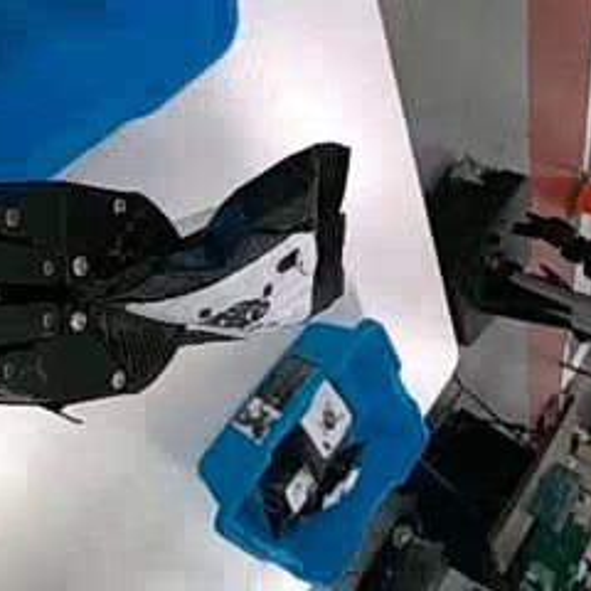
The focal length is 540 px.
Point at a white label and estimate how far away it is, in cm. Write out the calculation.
Pixel: (328, 417)
Opposite edges: (311, 434), (343, 402)
Span in the image = sqrt((343 - 311)**2 + (434 - 402)**2) = 45 px
Actual span ~ 4.9 cm
Distance from the camera = focal length * actual span / span in the image = 540 * 4.9 / 45 = 58.8 cm
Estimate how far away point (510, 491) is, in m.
2.777
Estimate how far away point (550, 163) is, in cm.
321.5
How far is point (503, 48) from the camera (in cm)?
224.8
